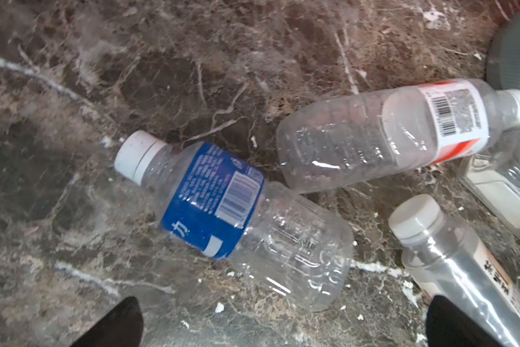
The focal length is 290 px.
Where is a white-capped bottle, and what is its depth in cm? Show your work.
Location: (238, 215)
Endpoints: (120, 148), (344, 277)
Apparent span = √((344 - 120)² + (277 - 148)²) = 258 px
True span ≈ 16.1 cm
Depth = focal length × true span / apparent span = 290 × 16.1 / 258 = 18.1 cm
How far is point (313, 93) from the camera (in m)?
0.272
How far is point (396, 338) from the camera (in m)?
0.239
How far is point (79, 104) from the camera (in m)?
0.229
